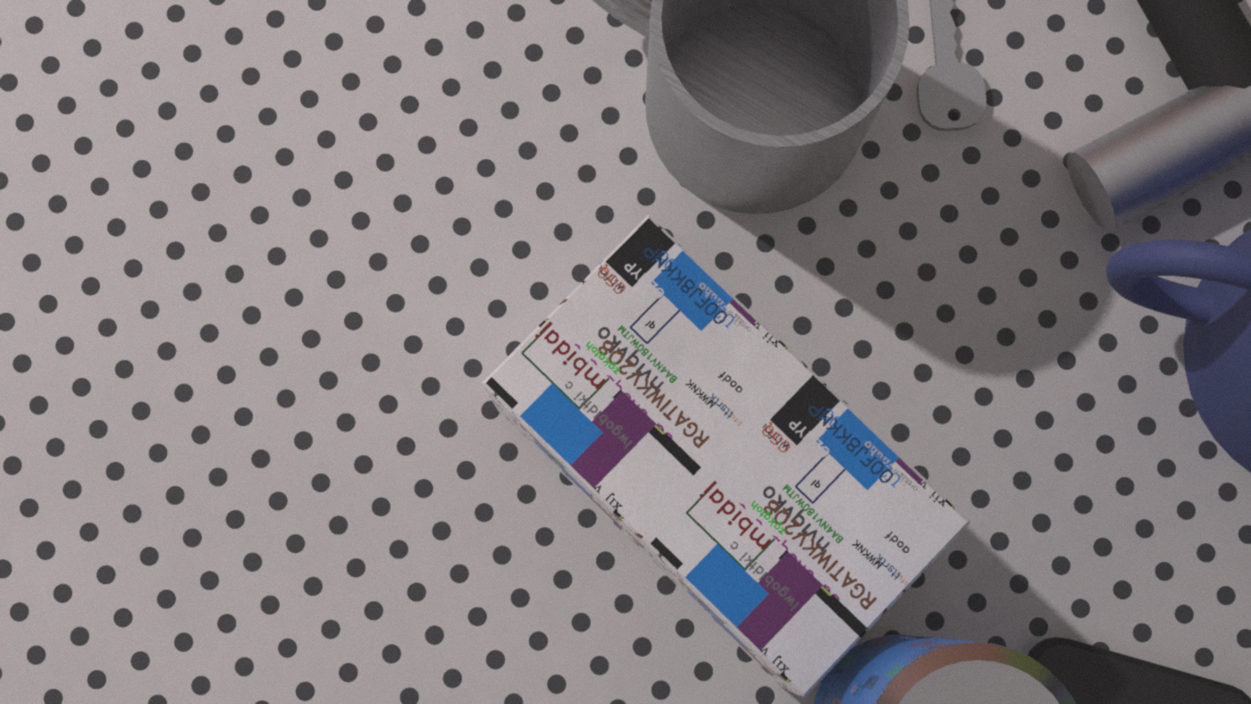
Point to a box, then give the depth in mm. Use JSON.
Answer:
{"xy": [724, 457], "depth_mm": 523}

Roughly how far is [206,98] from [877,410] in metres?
0.23

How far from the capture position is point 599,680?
0.59 metres

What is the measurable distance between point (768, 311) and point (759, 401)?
0.279 feet

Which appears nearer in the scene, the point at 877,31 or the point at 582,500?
the point at 877,31

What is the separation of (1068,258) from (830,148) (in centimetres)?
11.0

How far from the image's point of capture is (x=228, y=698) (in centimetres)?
59.0

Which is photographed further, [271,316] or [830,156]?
[271,316]

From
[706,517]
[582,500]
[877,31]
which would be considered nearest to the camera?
[706,517]

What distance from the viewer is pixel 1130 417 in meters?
0.60

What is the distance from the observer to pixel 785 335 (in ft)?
1.98

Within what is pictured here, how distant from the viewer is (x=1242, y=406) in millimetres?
563

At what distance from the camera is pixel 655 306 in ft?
1.73

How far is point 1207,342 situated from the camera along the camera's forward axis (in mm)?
580

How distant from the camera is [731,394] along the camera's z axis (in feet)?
1.72

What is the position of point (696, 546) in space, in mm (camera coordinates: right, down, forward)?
(19, 51, 520)

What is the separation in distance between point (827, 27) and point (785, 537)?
0.17m

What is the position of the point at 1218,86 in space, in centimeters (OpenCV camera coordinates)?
(17.7, -8.0, 59.2)
